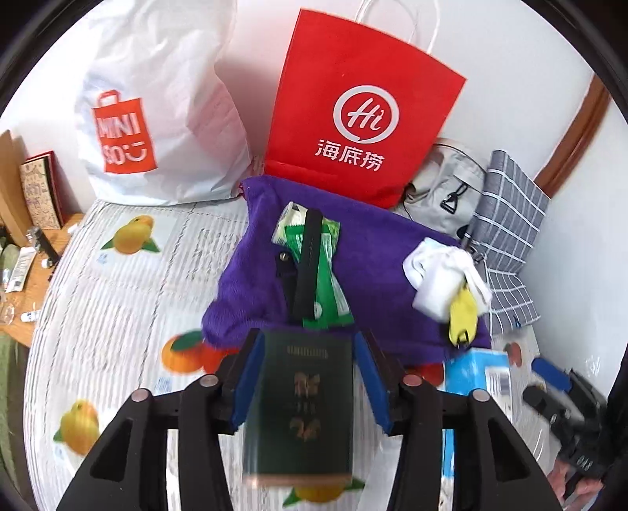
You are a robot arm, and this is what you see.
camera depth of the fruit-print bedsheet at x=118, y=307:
197 millimeters.
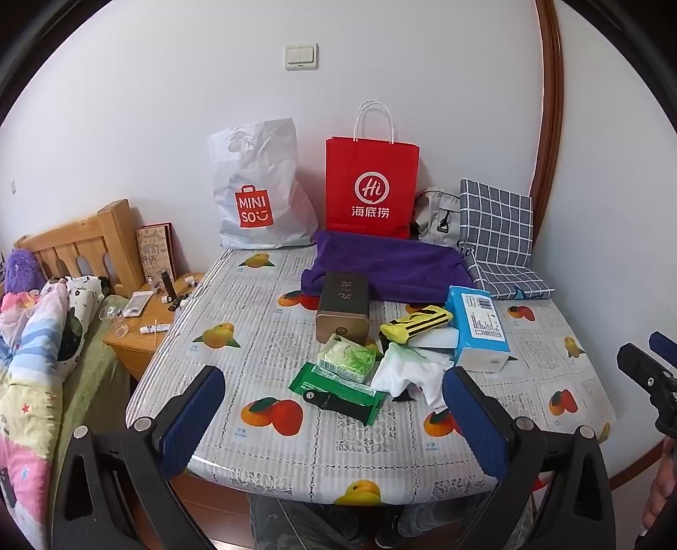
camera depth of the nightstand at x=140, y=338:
600 millimeters.
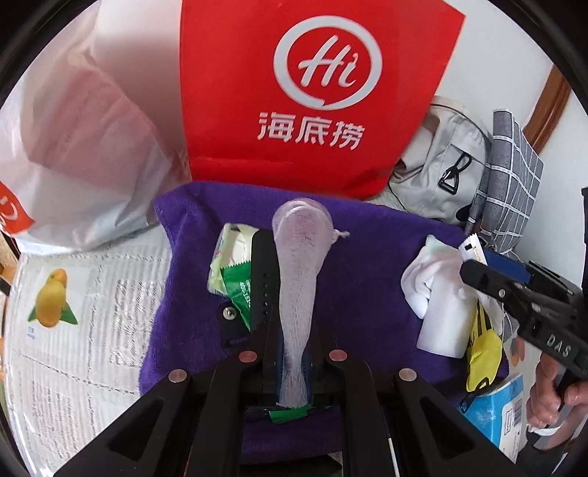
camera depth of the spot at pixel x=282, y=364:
84 millimeters.
